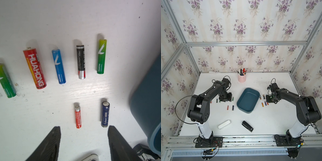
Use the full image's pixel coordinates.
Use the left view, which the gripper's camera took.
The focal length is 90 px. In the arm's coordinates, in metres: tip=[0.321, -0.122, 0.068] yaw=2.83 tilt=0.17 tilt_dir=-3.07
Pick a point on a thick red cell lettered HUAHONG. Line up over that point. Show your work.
Thick red cell lettered HUAHONG: at (34, 68)
Going straight down, the gripper lands at: (79, 97)
Gap right in the picture ~ -0.055 m
Gap up in the picture ~ 0.053 m
Picture right, in the arm's axes = (cos(yaw), sin(yaw)) = (cos(2.83), sin(2.83)) = (-0.952, 0.307)
Picture up, in the arm's axes = (-sin(yaw), cos(yaw)) = (-0.307, -0.952)
Move = gap right * picture right + gap up * picture up = -0.055 * (-0.952, 0.307) + 0.053 * (-0.307, -0.952) = (0.036, -0.067) m
Goal = tip + move = (0.321, -0.122) + (0.036, -0.067) = (0.357, -0.189) m
Length of the move = sqrt(0.036**2 + (-0.067)**2) = 0.076 m
Lined up already (within 0.02 m)? 0.076 >= 0.02, so no
